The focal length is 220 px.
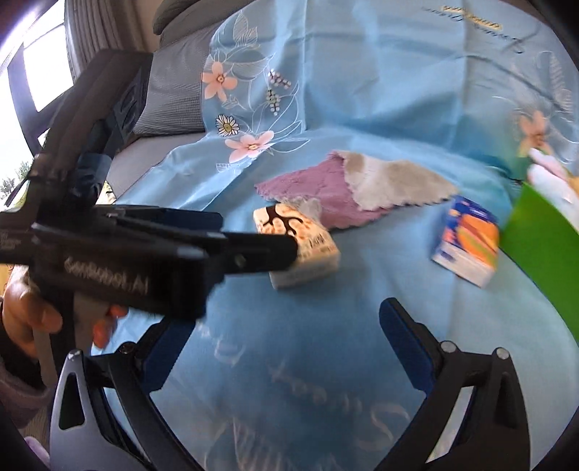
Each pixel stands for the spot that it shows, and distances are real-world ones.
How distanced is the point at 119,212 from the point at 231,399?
0.459 ft

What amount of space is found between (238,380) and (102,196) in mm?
474

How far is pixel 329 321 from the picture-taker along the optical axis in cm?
14.1

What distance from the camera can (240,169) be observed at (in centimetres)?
27.8

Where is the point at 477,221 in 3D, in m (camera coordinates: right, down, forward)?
(0.156, -0.013, 0.136)

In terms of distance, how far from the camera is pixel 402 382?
10.1 centimetres

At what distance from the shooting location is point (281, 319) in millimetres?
148

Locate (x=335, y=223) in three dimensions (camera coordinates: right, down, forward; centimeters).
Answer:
(3.7, -1.2, 18.1)

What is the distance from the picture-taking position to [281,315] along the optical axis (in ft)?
0.49

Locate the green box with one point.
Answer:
(543, 232)

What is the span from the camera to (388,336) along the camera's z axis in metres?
0.10

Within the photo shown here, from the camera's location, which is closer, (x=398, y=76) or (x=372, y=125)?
(x=398, y=76)

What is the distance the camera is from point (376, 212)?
193 mm

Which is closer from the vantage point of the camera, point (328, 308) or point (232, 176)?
point (328, 308)

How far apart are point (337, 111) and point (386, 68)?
0.12m

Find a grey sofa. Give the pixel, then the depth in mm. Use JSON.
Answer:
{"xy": [167, 94], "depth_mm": 456}

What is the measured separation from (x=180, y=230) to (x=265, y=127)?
16.06 inches

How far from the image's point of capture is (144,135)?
2.044 ft
